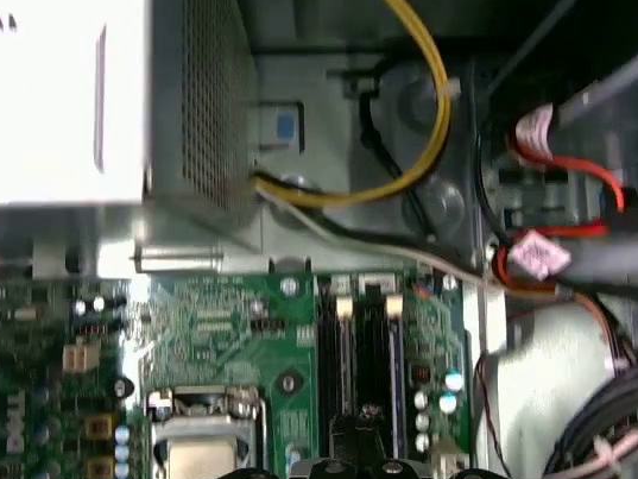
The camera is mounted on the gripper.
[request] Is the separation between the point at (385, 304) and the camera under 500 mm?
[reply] Yes
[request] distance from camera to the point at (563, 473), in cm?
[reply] Looks like 15.8 cm.
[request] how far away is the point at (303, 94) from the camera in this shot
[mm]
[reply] Somewhere near 233 mm.
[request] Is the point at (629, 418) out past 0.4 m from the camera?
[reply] No
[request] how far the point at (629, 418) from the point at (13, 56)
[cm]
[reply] I get 19.7 cm.
